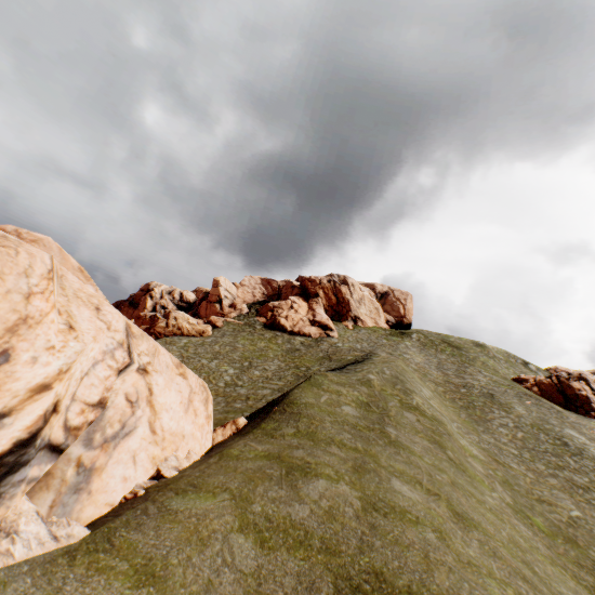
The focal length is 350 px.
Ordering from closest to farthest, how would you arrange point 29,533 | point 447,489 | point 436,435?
1. point 29,533
2. point 447,489
3. point 436,435

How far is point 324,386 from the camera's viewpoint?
24582 mm

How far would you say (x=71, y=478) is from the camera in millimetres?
10829

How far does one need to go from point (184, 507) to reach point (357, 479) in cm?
655

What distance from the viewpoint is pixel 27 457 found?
789cm

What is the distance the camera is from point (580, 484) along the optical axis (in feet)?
77.6

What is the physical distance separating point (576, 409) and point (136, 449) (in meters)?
50.6

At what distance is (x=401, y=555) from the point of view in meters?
10.3

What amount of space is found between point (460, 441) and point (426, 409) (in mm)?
2856

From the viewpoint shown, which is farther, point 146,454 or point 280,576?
point 146,454

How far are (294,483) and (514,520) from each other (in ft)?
38.8

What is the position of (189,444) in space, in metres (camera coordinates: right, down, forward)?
(-5.13, 7.04, 16.83)

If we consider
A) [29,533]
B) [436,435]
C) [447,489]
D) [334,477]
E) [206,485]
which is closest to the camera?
[29,533]

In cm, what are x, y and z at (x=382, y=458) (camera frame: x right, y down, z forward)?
(395, 747, 1632)

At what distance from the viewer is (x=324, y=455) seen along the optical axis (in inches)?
591

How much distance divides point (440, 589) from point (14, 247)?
13.9m

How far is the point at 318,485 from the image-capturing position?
1278cm

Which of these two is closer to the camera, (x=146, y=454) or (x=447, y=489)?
(x=146, y=454)

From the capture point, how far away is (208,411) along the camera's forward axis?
1995 centimetres

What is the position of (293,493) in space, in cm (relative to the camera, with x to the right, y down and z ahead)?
(-12, 683, 1225)

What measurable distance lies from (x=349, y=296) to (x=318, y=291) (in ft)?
21.1

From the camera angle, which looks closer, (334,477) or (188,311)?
(334,477)

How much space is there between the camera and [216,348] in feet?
153
